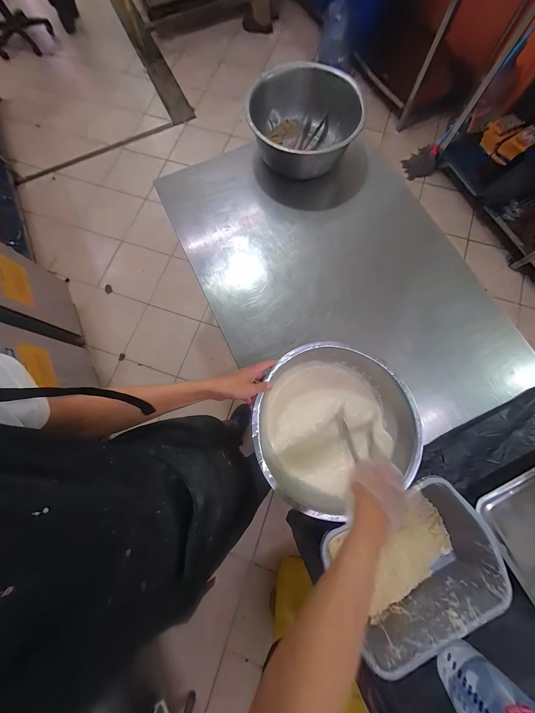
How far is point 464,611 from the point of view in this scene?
47.0 centimetres

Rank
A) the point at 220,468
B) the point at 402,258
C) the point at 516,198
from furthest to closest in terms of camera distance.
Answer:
the point at 516,198 → the point at 402,258 → the point at 220,468

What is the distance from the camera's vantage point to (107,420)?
386 millimetres

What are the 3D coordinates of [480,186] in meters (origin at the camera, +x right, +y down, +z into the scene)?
(1.459, -1.165, 1.590)

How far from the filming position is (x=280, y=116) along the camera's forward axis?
33.45 inches

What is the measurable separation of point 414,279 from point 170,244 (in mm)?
1659

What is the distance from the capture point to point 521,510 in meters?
0.63

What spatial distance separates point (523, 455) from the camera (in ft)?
2.04

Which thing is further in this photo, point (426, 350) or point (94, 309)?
point (94, 309)

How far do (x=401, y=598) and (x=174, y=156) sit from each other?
3.13 metres

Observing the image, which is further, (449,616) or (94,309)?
(94,309)

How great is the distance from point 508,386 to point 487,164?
1.86 metres

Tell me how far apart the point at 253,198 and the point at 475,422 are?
1020 millimetres

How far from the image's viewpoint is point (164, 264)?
177.3 cm

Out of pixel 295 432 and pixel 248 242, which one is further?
pixel 248 242

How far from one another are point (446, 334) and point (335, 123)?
81.6 centimetres

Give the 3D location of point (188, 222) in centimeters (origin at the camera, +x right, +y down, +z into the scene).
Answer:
(-34.1, -57.7, 99.9)

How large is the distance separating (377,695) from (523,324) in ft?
5.87

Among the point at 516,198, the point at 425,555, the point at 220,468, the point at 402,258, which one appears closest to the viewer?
the point at 220,468

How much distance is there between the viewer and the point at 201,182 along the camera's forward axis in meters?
0.88

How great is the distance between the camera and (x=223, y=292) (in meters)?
0.74

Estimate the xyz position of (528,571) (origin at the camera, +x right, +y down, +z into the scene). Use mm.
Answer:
(644, 532, 573)

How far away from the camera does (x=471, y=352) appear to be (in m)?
0.69
